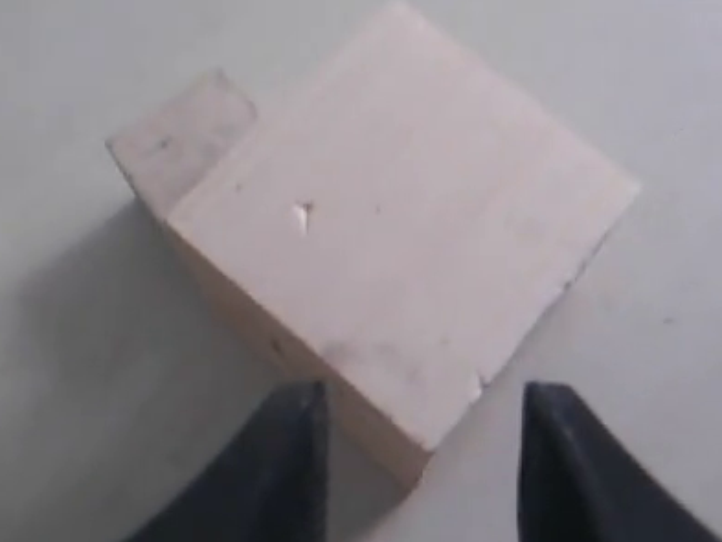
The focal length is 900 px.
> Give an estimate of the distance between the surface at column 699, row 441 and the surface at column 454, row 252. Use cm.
11.6 cm
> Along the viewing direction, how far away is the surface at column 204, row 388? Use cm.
27.9 cm
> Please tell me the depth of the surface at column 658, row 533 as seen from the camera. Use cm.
8.2 cm
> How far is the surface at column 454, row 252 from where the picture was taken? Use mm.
211 mm
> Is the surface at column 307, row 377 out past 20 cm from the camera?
yes
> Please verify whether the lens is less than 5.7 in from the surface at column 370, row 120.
no
